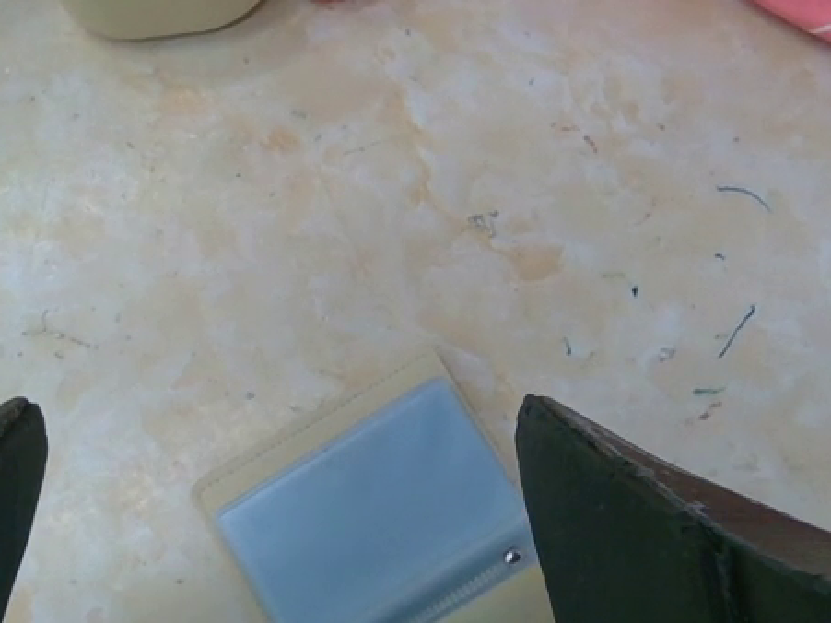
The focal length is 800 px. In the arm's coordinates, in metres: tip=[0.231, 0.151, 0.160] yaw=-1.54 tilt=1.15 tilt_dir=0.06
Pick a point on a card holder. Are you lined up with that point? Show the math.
Card holder: at (367, 522)
Where the gripper would land, going straight down: (310, 475)
Error right in the image ≈ 0.020 m
Error up in the image ≈ -0.016 m
Image right, in the arm's axes = (cos(yaw), sin(yaw)) = (cos(-1.54), sin(-1.54)) = (0.031, -1.000)
Image up, in the arm's axes = (-sin(yaw), cos(yaw)) = (1.000, 0.031)
Move = error right * image right + error up * image up = 0.020 * (0.031, -1.000) + (-0.016) * (1.000, 0.031) = (-0.015, -0.020) m
New position = tip + move = (0.231, 0.151) + (-0.015, -0.020) = (0.216, 0.131) m
Distance to move = sqrt((-0.015)^2 + (-0.020)^2) = 0.025 m
Lined up (within 0.02 m)? 0.025 >= 0.02, so no
